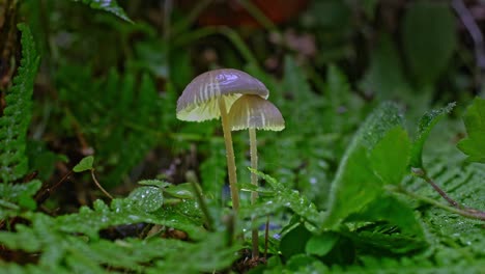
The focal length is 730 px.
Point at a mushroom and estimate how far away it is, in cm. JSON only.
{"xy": [254, 121], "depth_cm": 28.4}
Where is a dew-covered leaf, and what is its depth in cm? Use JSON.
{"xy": [360, 167], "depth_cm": 23.9}
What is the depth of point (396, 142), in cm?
24.2
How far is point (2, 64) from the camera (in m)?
0.355
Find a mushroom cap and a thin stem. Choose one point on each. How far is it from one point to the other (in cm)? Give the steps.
Mushroom cap: pixel (214, 90), depth ≈ 27.4 cm
Thin stem: pixel (256, 184), depth ≈ 29.0 cm
Offset in the image plane ≈ 4.0 cm
Depth offset = 29.0 − 27.4 = 1.6 cm
Distance = √(offset in the image plane² + depth offset²) = √(4.0² + 1.6²) = 4.3 cm
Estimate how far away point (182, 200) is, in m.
0.288
